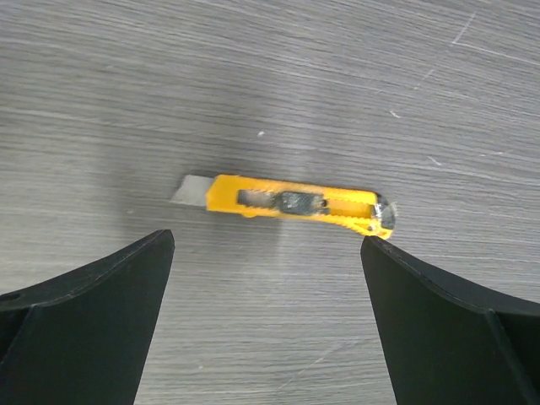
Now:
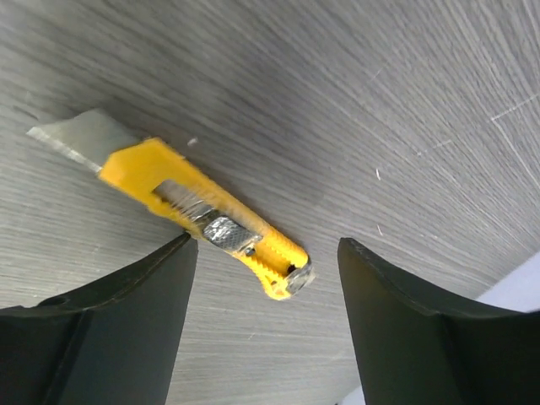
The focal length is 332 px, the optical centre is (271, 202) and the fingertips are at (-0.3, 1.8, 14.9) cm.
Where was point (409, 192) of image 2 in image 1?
[433, 120]
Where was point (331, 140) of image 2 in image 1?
[342, 103]
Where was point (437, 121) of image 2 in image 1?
[410, 62]
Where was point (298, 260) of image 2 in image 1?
[367, 198]
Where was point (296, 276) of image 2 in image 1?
[379, 211]
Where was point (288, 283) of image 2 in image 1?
[378, 220]
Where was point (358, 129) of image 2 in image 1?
[355, 89]
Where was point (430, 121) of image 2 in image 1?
[404, 63]
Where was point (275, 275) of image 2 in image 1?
[361, 219]
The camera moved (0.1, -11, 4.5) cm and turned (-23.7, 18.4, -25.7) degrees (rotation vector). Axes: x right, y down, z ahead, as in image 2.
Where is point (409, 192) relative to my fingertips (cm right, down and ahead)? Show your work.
Match in image 1: (433, 120)
Lens distortion: small
Corrected for the turn = (433, 120) rotated by (23.7, -18.4, 25.7) degrees = (382, 38)
Disparity in y = 38 - 192 = -154 px
Pixels from centre = 38 - 202 = -164 px
Depth = (focal length * move down - pixels from centre * move ahead) / disparity = (332 * (-11) - (-164) * 4.5) / (-154) = (-3652 - (-738)) / (-154) = -2914 / (-154) = 18.9 cm
Right of the camera = (x - centre x) * depth / focal length = (409 - 271) * 18.9 / 332 = 7.9 cm
Down from the camera = (y - centre y) * depth / focal length = (192 - 202) * 18.9 / 332 = -0.6 cm
From the fingertips = (right, down, depth) - fingertips = (7.9, -0.6, 18.9) - (-0.3, 1.8, 14.9) = (8.2, -2.4, 4.0) cm
Is that point where the fingertips would close? no
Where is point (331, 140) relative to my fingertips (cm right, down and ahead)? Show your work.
Match in image 1: (342, 103)
Lens distortion: small
Corrected for the turn = (342, 103) rotated by (23.7, -18.4, 25.7) degrees = (317, -38)
Disparity in y = -38 - 140 = -178 px
Pixels from centre = -38 - 202 = -240 px
Depth = (focal length * move down - pixels from centre * move ahead) / disparity = (332 * (-11) - (-240) * 4.5) / (-178) = (-3652 - (-1080)) / (-178) = -2572 / (-178) = 14.4 cm
Right of the camera = (x - centre x) * depth / focal length = (331 - 271) * 14.4 / 332 = 2.6 cm
Down from the camera = (y - centre y) * depth / focal length = (140 - 202) * 14.4 / 332 = -2.7 cm
From the fingertips = (right, down, depth) - fingertips = (2.6, -2.7, 14.4) - (-0.3, 1.8, 14.9) = (2.9, -4.5, -0.5) cm
Is that point where the fingertips would close? no
